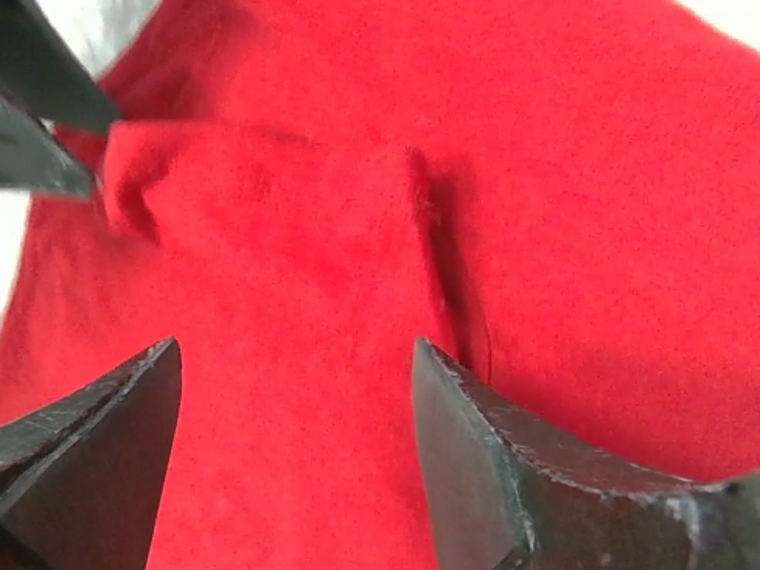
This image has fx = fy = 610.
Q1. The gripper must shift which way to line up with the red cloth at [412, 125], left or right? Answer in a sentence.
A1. To reach the red cloth at [412, 125], the hand has to go right.

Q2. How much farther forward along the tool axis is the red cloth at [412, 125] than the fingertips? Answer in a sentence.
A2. Along the tool axis, the red cloth at [412, 125] sits beyond the tool tip by 9.4 cm.

